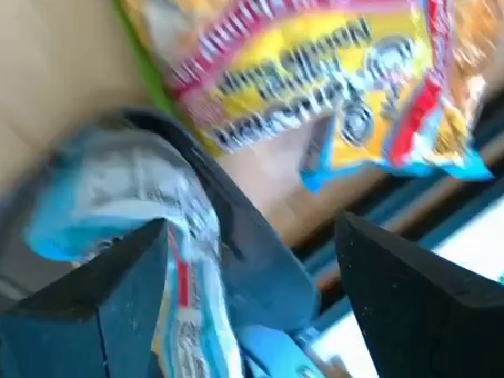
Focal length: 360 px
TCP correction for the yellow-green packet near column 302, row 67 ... Right by 29 mm, then up by 45 mm
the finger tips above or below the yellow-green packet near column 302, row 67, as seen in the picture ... Below
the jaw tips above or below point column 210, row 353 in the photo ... Above
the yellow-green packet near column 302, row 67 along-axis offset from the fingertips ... 70 mm
